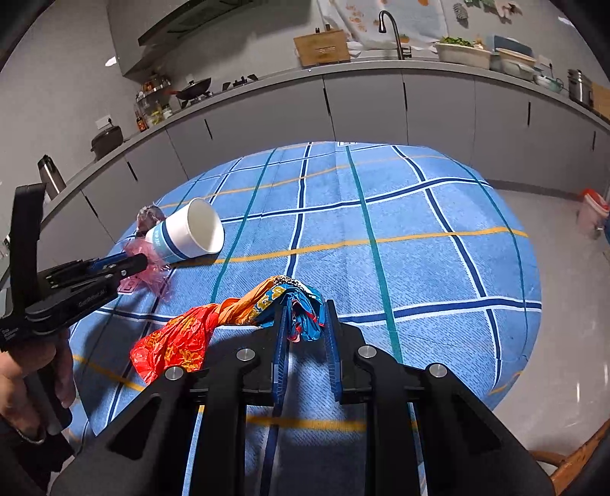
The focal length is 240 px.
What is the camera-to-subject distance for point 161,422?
0.042 metres

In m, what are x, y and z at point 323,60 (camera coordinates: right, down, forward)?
(0.156, -1.349, 1.264)

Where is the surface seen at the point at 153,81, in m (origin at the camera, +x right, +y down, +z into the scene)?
(-1.415, -1.610, 1.467)

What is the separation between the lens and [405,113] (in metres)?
1.036

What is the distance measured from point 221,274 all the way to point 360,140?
1.269 meters

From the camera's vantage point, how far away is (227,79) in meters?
1.566

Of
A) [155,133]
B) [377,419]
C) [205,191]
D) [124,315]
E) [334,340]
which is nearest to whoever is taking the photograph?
[377,419]

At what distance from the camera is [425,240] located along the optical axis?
19.6cm

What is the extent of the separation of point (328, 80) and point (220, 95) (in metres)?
0.679

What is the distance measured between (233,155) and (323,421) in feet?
5.496

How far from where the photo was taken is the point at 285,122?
1263mm

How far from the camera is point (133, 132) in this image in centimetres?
160.6

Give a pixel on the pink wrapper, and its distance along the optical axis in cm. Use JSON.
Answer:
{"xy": [148, 272], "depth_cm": 21.9}

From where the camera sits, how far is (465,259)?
0.167 metres

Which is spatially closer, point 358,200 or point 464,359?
point 464,359

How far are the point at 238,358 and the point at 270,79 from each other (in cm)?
141.8

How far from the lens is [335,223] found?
254mm

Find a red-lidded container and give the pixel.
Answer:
[590,209]

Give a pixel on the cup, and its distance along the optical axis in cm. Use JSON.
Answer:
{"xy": [190, 232], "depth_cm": 21.9}

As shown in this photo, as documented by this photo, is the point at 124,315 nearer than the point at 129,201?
Yes
